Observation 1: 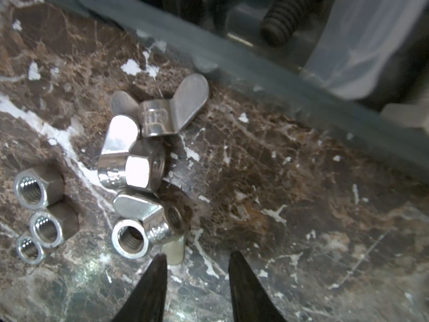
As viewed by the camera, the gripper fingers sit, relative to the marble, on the left.
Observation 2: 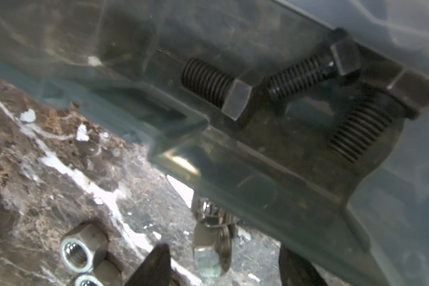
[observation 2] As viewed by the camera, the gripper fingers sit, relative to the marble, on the right.
